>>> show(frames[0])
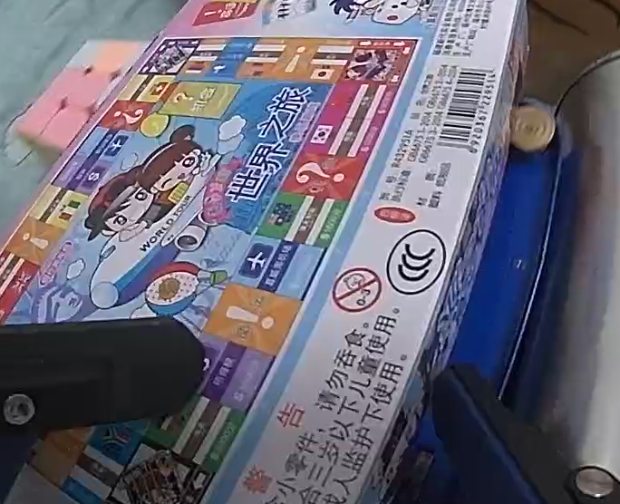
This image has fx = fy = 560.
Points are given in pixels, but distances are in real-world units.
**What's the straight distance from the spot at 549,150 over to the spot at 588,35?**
6.7 cm

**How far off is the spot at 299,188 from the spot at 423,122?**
3.3 cm

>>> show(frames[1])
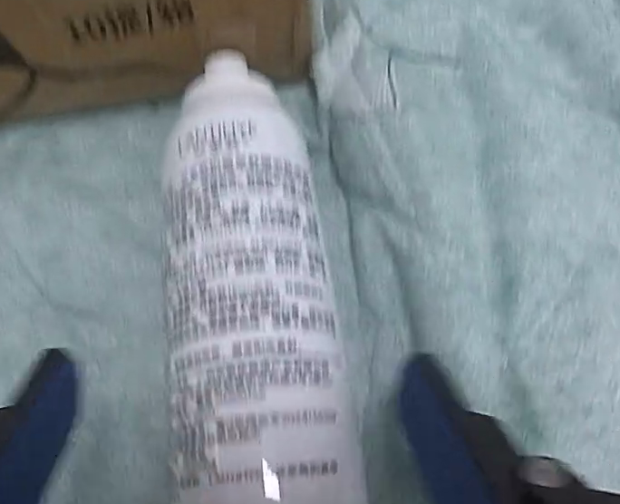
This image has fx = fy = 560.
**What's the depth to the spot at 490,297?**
14.1 cm

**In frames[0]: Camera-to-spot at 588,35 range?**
18.4 cm

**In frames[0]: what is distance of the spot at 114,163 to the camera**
14.5 cm

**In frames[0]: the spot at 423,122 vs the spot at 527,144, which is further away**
the spot at 527,144

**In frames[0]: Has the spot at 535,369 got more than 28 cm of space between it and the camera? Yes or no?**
no

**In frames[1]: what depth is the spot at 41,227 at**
17.9 cm

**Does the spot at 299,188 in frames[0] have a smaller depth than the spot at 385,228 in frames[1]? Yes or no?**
yes

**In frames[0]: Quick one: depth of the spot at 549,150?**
15.8 cm

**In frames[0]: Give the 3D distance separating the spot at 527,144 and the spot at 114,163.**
12.0 cm

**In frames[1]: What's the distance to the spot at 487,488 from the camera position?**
7.9 cm

